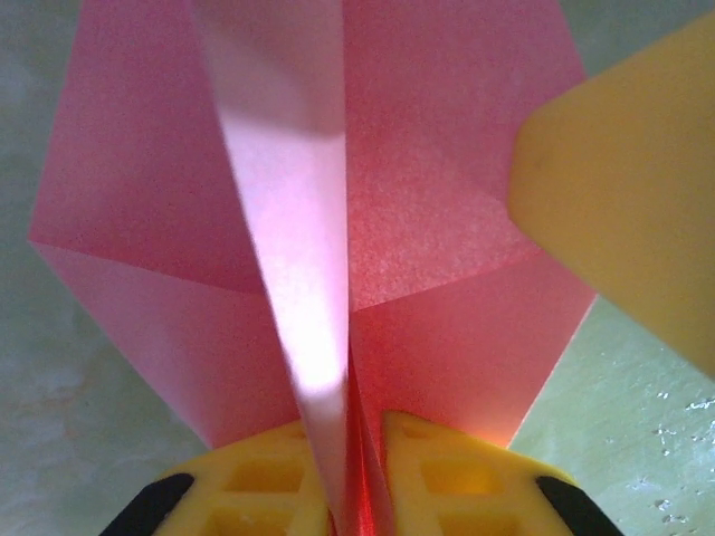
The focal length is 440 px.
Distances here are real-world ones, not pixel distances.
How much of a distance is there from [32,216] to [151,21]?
0.041m

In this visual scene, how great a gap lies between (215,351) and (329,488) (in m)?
0.037

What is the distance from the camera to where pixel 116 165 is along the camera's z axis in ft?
0.260

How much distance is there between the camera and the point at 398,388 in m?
0.087

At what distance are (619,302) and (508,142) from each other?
0.150ft

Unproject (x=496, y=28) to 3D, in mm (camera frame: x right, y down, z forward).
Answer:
(26, -44, 80)

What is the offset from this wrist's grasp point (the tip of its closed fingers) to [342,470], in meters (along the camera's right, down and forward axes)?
(-0.003, 0.002, -0.027)

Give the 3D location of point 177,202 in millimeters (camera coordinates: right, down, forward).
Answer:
(-33, -12, 81)

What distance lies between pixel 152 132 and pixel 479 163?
6.0 cm

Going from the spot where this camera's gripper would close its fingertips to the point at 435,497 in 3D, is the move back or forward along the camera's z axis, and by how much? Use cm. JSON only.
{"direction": "back", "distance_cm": 3.6}

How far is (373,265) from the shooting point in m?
0.084

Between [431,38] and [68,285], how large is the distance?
0.268ft

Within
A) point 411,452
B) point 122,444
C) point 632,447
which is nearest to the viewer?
point 411,452

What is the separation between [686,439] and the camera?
11.9 cm

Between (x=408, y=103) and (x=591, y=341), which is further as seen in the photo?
(x=591, y=341)

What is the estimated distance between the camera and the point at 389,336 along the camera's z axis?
0.086 meters

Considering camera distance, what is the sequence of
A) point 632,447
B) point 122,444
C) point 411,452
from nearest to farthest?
point 411,452
point 122,444
point 632,447

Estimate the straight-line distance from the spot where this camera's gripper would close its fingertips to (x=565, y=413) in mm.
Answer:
54

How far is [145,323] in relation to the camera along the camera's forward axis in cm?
8.5

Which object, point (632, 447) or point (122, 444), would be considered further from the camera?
point (632, 447)

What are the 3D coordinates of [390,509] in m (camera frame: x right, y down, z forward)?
(0.005, 0.036, 0.065)

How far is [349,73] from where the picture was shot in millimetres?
78

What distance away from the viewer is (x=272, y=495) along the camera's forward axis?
6.0cm

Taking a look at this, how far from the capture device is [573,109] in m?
0.051

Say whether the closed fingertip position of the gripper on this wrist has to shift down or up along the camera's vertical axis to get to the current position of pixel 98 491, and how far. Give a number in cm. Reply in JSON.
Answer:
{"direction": "down", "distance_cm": 1.8}

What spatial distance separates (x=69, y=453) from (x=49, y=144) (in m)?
0.062

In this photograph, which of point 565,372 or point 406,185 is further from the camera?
point 565,372
